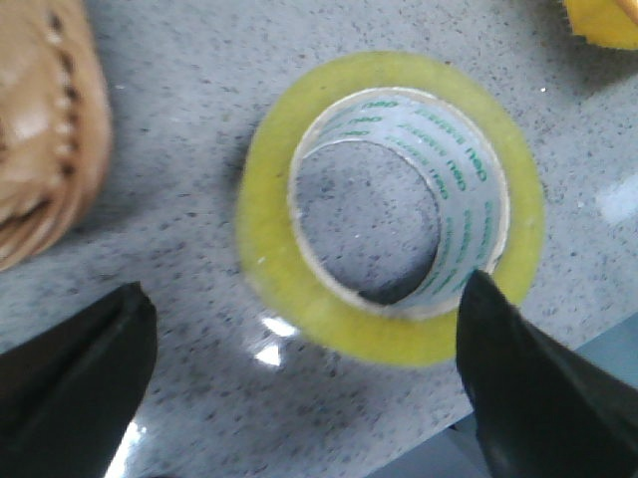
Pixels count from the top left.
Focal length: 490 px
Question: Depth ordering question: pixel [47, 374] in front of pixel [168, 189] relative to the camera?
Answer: Yes.

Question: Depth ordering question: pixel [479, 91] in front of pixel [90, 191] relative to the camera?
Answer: No.

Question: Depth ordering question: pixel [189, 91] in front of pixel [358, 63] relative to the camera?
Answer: No.

